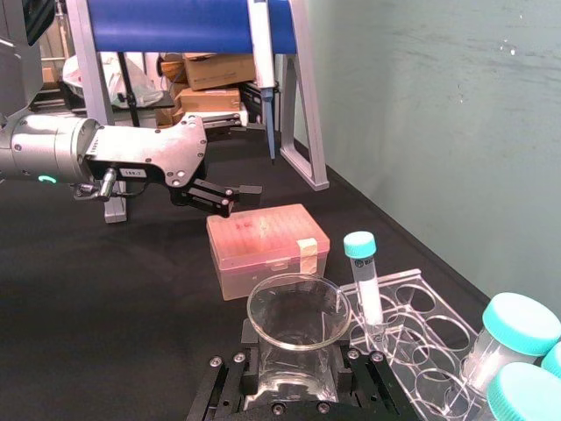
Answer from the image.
Operator: Give the depth of point (294, 71) relative to the camera. Use mm. No need to be exact. Answer in a sentence.
Robot: Point (294, 71) lies at roughly 558 mm from the camera.
Operator: How far into the scene is point (165, 144), counting from the camera? Use mm. No need to be exact. Answer in a sentence.
Robot: The distance from the camera to point (165, 144) comes out to 289 mm.
Operator: Locate the tip box and estimate the distance from the camera (mm).
Robot: (267, 249), 340 mm
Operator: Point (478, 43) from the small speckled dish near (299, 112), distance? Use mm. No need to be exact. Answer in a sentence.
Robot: There isn't a small speckled dish in this view.
